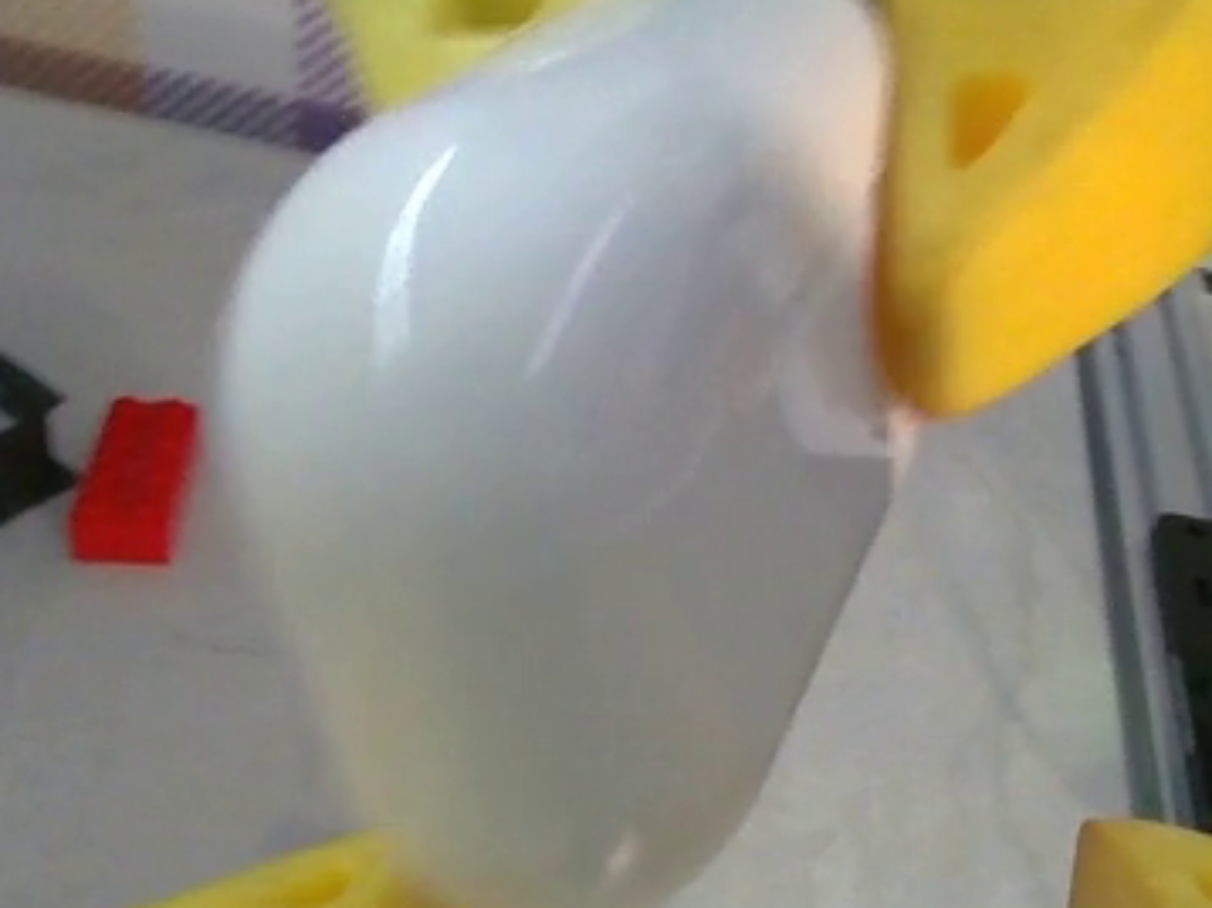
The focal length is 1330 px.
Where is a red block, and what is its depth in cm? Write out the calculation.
Location: (126, 506)
Edges: (91, 471), (183, 493)
Apparent size = √((183 − 91)² + (493 − 471)²) = 95 px
Actual size ≈ 3.2 cm
Distance from the camera = focal length × actual size / apparent size = 1330 × 3.2 / 95 = 44.8 cm
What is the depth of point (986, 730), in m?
0.48
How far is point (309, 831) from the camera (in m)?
0.40
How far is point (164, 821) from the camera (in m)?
0.39
